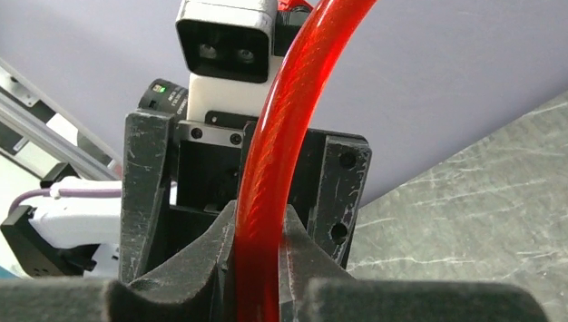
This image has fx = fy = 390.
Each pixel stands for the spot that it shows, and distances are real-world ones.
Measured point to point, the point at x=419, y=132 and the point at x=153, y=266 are 0.55 m apart.
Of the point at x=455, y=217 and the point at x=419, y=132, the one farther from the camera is the point at x=419, y=132.
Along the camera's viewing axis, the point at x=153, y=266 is 0.17 m out.
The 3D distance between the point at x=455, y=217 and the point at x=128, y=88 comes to 0.58 m.
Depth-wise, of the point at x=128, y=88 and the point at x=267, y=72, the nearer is the point at x=267, y=72.
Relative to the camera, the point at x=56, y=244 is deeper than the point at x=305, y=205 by 0.19 m.
